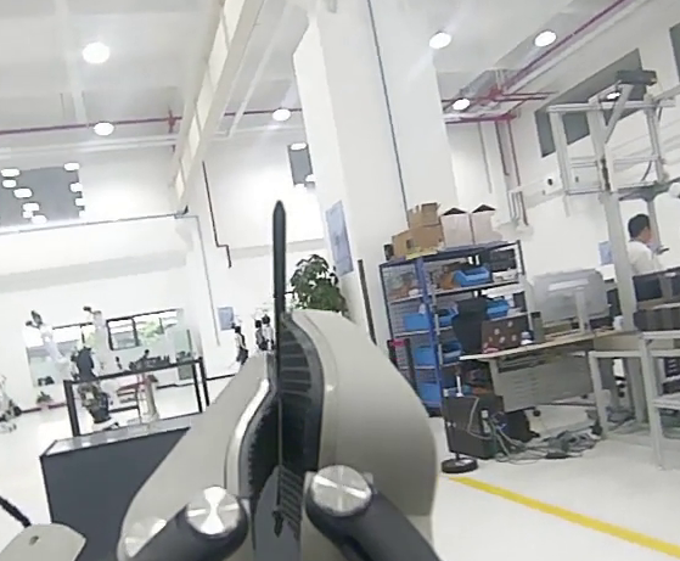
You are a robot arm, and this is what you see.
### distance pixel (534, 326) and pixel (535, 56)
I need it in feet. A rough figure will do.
Taking depth into account, pixel (534, 326) and pixel (535, 56) are 12 ft apart.

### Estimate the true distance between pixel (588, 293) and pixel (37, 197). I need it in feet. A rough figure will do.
Straight-line distance, pixel (588, 293) to pixel (37, 197): 18 ft.

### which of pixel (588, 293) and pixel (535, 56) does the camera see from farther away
Of pixel (588, 293) and pixel (535, 56), the more distant from the viewpoint is pixel (535, 56).

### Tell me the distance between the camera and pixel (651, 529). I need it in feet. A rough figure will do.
The camera depth at pixel (651, 529) is 9 ft.

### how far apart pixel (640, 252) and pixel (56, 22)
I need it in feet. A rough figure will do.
The segment joining pixel (640, 252) and pixel (56, 22) has a length of 17 ft.

